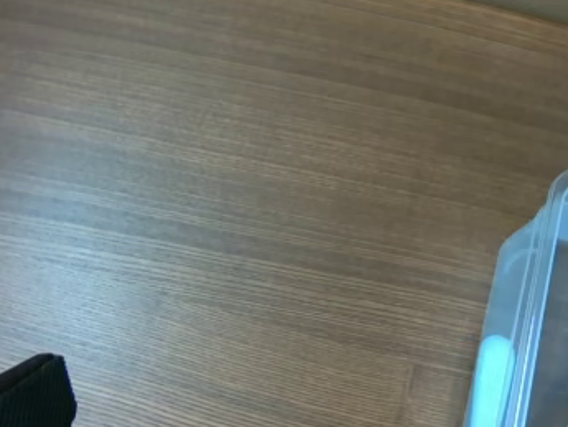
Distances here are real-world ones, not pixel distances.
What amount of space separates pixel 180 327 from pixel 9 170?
6.37 inches

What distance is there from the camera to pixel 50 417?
0.09 meters

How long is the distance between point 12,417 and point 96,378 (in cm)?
27.5

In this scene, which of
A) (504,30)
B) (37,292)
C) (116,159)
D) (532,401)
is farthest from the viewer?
(504,30)

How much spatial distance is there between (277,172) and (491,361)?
186 mm

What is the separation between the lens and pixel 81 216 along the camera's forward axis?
368mm

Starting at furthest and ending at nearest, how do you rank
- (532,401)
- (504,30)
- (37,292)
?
(504,30)
(37,292)
(532,401)

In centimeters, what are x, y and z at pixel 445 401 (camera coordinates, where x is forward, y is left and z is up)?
(32.9, -10.1, -11.6)

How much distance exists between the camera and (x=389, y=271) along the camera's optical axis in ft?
1.16

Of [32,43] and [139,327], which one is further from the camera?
[32,43]

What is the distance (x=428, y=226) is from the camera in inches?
14.19

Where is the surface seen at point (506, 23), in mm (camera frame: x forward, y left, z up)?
(406, -177, 151)

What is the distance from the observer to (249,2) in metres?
0.42

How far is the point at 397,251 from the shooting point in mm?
356

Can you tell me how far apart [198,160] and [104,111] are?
79 mm

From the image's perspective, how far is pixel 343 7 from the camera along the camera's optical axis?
413 mm

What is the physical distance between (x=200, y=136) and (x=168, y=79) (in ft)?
0.17

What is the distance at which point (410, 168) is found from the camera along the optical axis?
373mm

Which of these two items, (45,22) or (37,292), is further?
(45,22)

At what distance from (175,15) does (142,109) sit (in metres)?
0.08

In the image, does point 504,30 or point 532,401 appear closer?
point 532,401

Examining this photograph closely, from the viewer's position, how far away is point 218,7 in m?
0.41

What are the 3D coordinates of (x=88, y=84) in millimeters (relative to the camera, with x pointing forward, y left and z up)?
(397, 141, 94)
